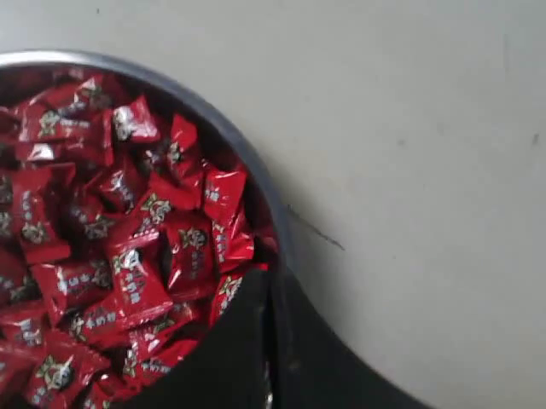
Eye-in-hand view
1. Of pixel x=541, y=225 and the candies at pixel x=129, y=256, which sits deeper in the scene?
Looks like pixel x=541, y=225.
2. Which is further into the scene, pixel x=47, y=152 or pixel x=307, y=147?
It would be pixel x=307, y=147.
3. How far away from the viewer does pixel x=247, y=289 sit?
That's 10.1 centimeters.
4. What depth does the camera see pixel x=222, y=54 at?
The camera is 25.3 centimeters from pixel x=222, y=54.
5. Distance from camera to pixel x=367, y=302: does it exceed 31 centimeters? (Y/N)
N.
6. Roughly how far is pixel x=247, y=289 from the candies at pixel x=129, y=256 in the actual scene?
12.0 centimeters
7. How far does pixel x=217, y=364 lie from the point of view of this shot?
Around 7.1 centimeters.
